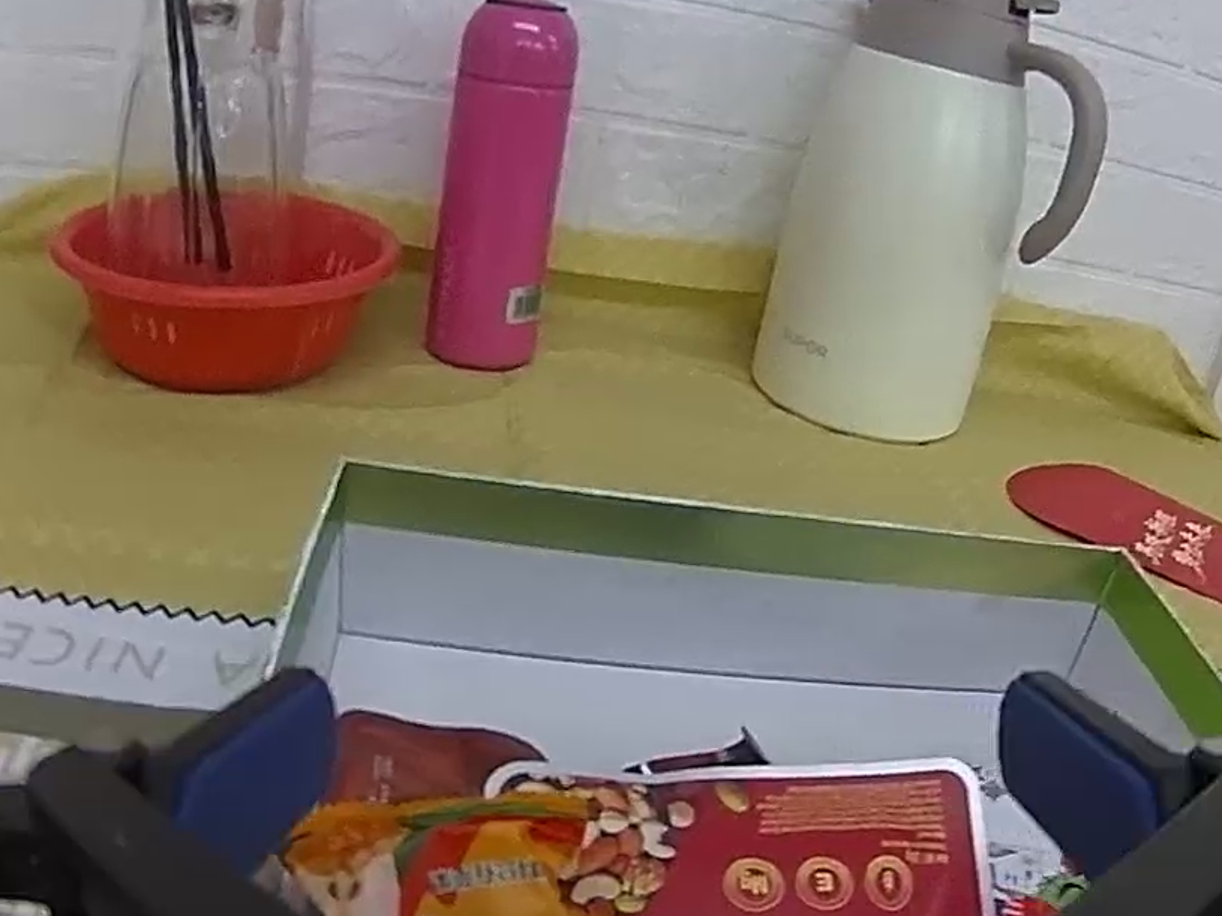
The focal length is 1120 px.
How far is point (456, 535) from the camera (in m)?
0.356
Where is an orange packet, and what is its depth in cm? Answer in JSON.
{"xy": [413, 894], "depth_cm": 22.1}
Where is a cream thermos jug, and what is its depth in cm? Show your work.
Pixel: (900, 212)
Edges: (801, 160), (1047, 256)
Apparent size = √((1047 − 801)² + (256 − 160)²) = 264 px
Physical size ≈ 14.7 cm
Depth = focal length × physical size / apparent size = 1120 × 14.7 / 264 = 62.4 cm
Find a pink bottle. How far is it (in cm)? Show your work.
Pixel: (500, 179)
Edges: (442, 174), (558, 191)
Apparent size = √((558 − 442)² + (191 − 174)²) = 117 px
Physical size ≈ 6.3 cm
Depth = focal length × physical size / apparent size = 1120 × 6.3 / 117 = 60.3 cm
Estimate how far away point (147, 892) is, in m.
0.068
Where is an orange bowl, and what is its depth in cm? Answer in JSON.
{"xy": [227, 293], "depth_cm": 47.2}
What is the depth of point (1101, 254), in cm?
74.4
